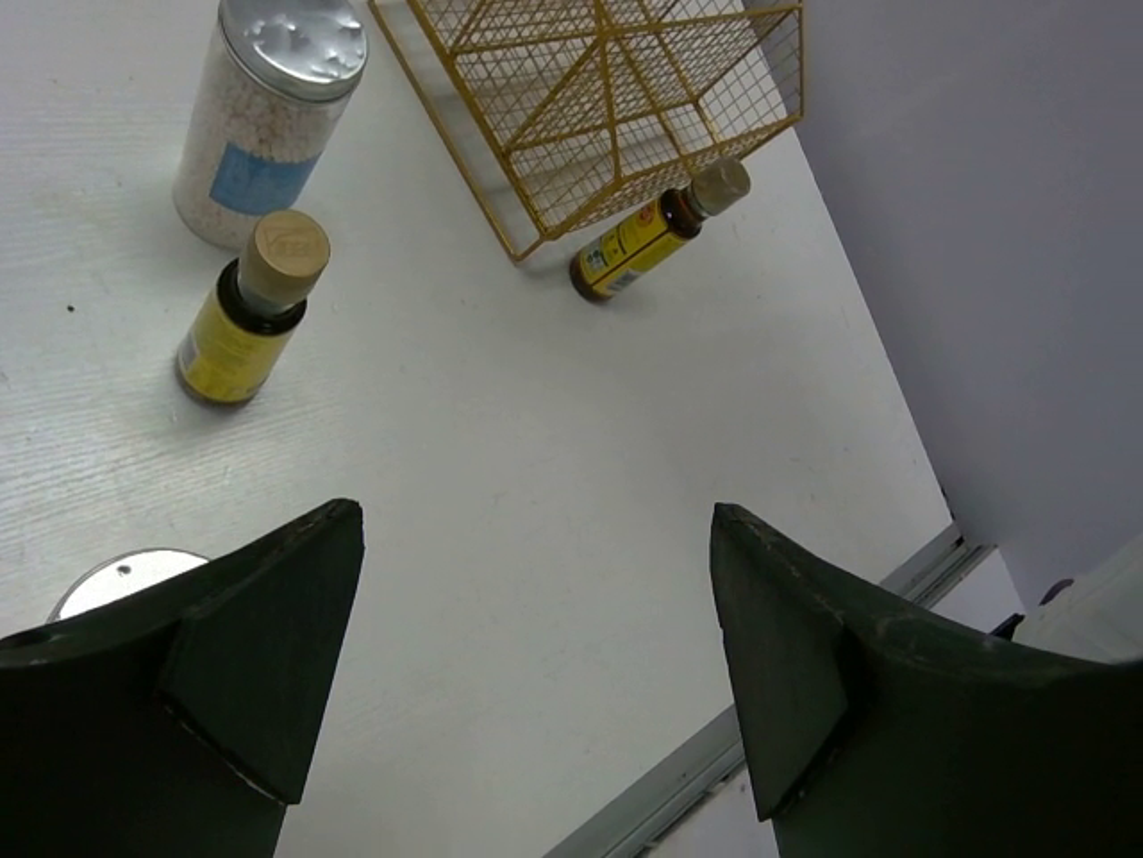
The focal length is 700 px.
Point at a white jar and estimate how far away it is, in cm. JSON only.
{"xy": [283, 58], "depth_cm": 27.6}
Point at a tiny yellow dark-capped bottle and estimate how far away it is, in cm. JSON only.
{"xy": [604, 267], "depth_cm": 50.8}
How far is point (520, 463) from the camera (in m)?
0.471
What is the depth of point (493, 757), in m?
0.410
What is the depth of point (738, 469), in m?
0.595
